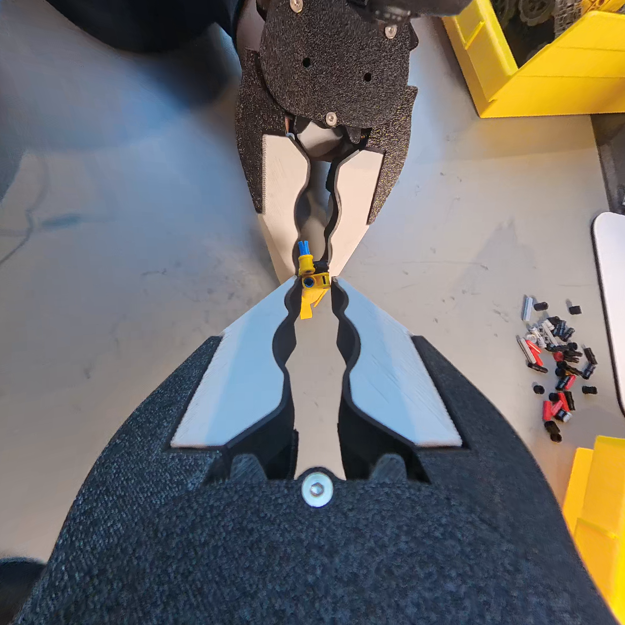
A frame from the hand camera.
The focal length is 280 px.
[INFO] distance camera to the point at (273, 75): 129 millimetres
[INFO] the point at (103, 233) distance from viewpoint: 194 millimetres
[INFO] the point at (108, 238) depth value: 194 millimetres
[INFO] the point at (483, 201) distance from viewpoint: 269 millimetres
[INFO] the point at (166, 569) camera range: 44 millimetres
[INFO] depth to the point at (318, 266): 147 millimetres
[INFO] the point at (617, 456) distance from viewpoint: 193 millimetres
